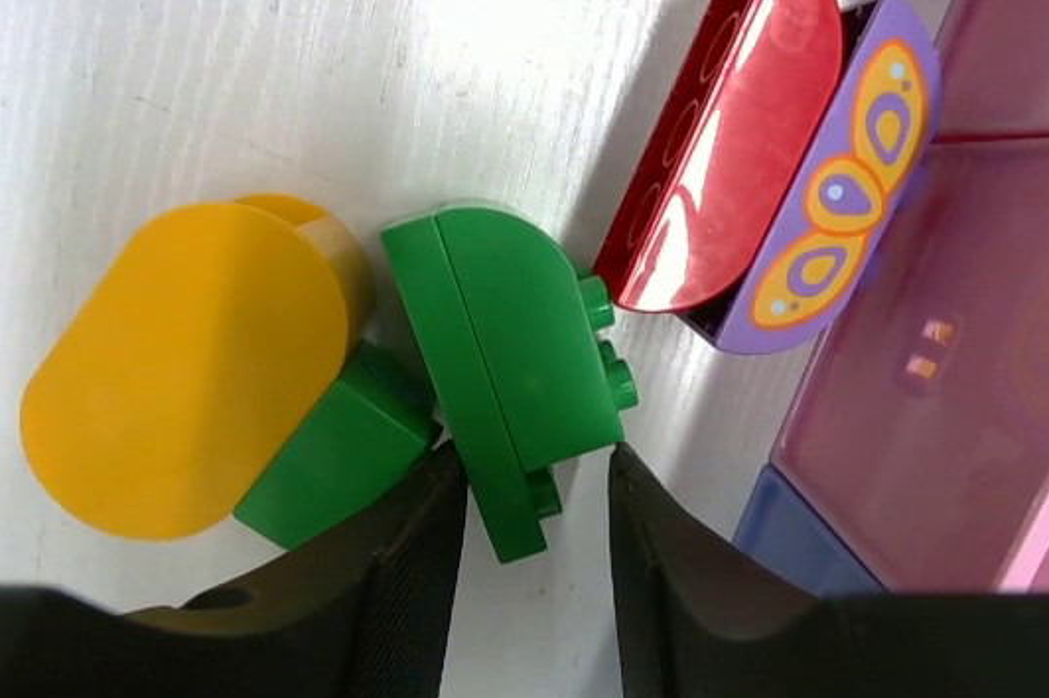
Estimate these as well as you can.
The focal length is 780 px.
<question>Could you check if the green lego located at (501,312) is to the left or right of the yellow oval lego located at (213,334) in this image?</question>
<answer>right</answer>
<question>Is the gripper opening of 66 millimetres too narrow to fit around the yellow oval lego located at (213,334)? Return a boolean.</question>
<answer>false</answer>
